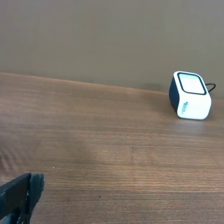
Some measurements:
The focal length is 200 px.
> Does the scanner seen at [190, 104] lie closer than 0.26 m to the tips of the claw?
no
